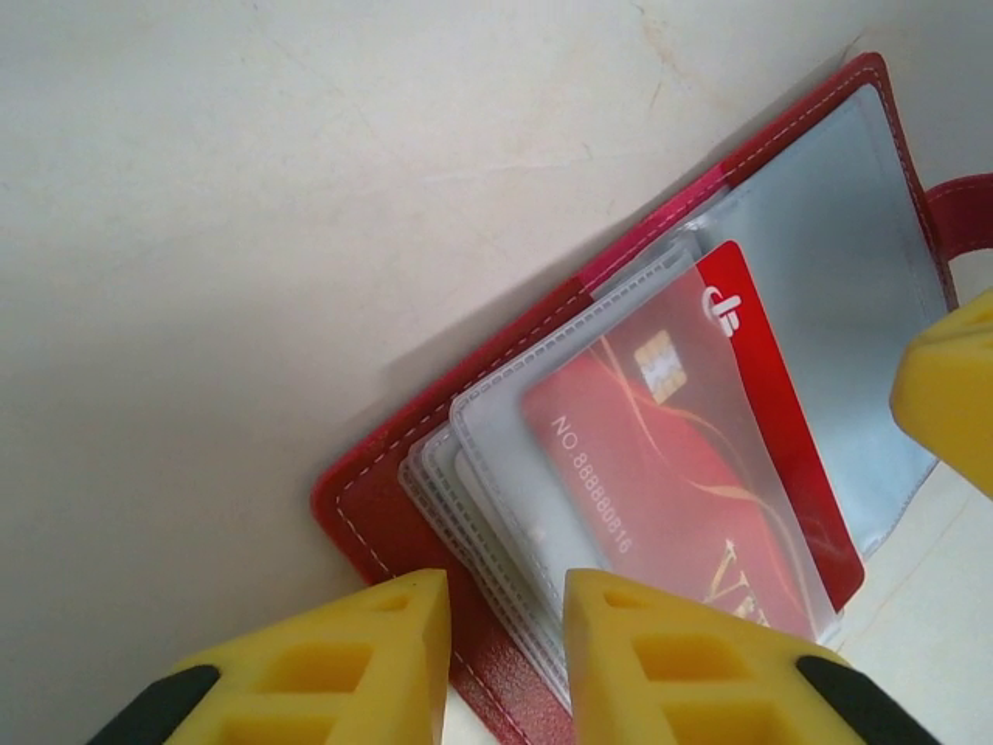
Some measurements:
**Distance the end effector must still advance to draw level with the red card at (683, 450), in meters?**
0.023 meters.

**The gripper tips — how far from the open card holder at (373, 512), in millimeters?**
24 millimeters.

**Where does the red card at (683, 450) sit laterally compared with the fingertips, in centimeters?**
Right by 3.2 centimeters.

